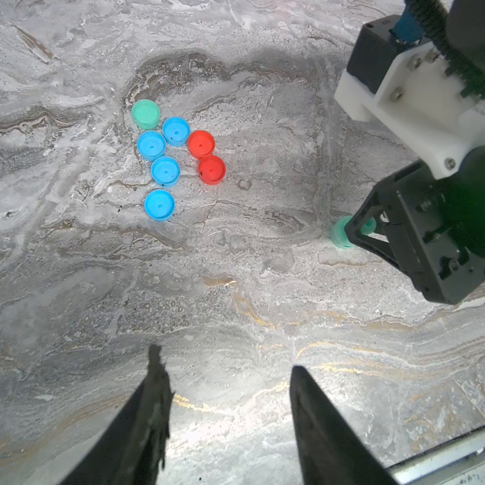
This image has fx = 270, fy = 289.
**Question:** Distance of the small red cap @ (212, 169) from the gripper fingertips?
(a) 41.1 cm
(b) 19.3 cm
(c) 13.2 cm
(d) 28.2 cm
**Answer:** b

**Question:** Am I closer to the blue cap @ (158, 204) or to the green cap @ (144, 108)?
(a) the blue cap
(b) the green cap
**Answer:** a

